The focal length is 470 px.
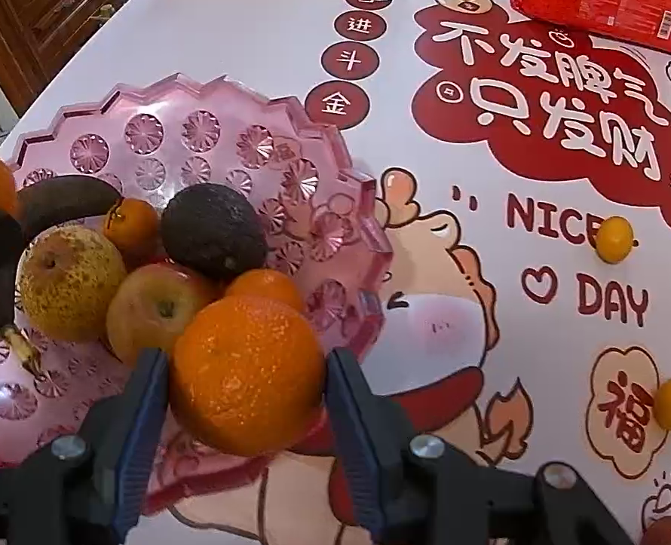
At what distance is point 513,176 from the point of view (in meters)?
0.34

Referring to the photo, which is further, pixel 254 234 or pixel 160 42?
pixel 160 42

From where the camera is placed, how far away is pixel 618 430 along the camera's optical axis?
253 millimetres

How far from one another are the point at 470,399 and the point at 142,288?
0.648 feet

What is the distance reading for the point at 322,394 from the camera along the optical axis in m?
0.12

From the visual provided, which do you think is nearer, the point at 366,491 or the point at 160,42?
the point at 366,491

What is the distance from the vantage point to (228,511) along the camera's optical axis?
0.23 metres

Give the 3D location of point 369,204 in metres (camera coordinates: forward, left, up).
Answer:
(0.241, -0.018, 0.035)

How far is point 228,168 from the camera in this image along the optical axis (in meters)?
0.30

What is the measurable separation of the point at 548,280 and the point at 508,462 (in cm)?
12.7

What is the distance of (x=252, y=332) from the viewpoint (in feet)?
0.37

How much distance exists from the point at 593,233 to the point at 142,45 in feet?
1.54

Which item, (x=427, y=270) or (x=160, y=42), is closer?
(x=427, y=270)

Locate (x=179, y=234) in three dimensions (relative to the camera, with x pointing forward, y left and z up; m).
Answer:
(0.245, 0.087, 0.021)

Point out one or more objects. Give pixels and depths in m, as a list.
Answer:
- avocado [213, 227]: 0.238 m
- dark banana [64, 202]: 0.260 m
- pear [68, 282]: 0.220 m
- apple [154, 314]: 0.218 m

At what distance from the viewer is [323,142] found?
0.27 metres

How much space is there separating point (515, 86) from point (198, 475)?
41.7 centimetres

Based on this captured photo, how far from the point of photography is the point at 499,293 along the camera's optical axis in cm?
29.7
